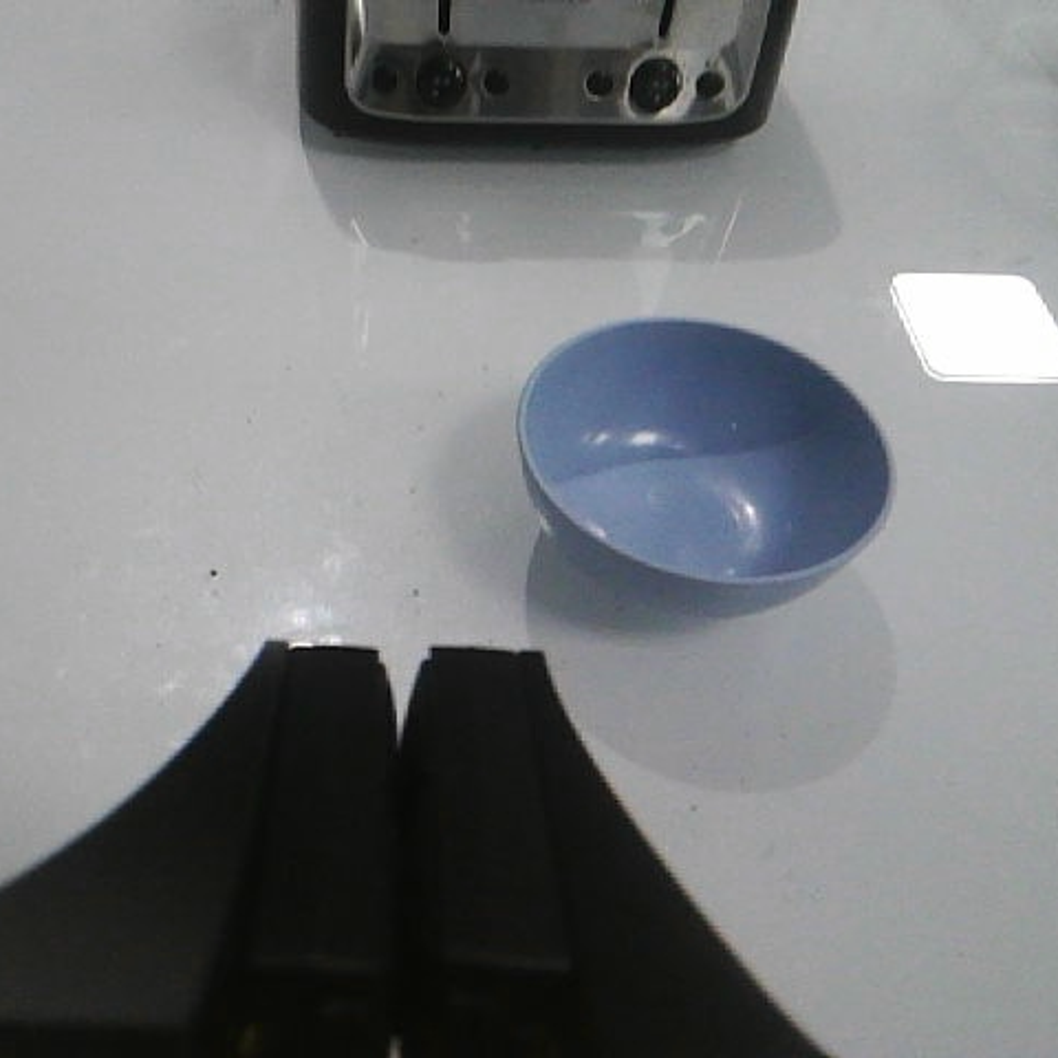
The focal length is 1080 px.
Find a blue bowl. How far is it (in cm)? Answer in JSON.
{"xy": [704, 468], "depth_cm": 45.1}
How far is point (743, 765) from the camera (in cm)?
36.9
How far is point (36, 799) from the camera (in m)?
0.354
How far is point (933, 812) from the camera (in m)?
0.360
